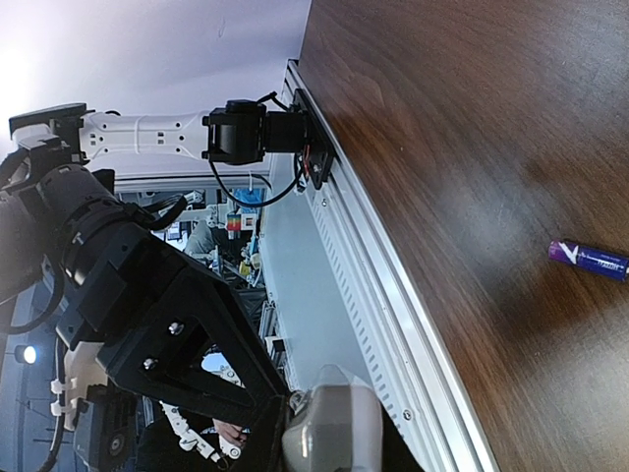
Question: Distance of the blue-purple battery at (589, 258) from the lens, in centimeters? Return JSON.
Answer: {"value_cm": 11.4}

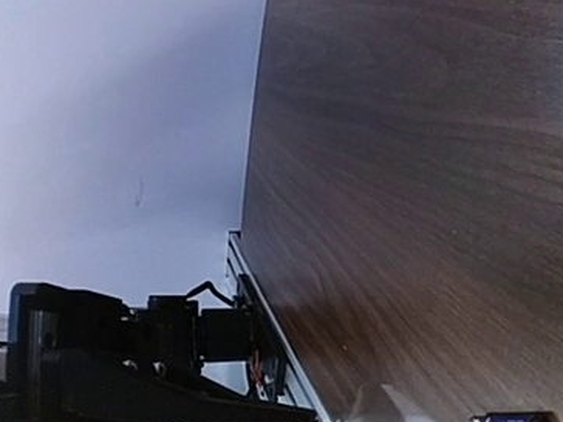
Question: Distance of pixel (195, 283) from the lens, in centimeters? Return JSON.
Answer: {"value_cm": 79.3}

